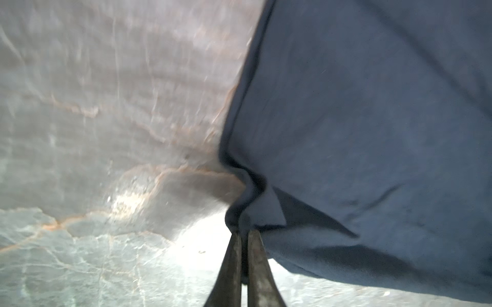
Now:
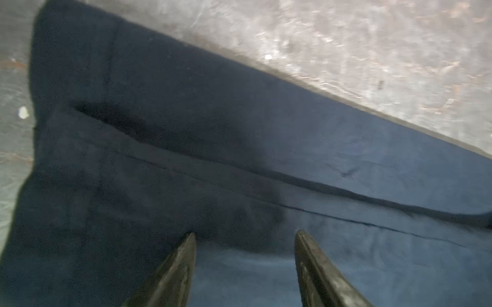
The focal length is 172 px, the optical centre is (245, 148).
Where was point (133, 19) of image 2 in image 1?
out of view
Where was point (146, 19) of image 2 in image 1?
out of view
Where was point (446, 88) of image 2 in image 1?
out of view
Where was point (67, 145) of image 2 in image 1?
out of view
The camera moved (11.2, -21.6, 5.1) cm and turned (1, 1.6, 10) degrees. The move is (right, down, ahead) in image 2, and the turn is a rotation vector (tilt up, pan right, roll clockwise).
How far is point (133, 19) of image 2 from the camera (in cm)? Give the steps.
In image 1: out of view, so can't triangulate
Depth ≈ 9.2 cm
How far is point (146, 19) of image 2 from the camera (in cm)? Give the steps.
In image 1: out of view, so can't triangulate
Depth ≈ 9.5 cm
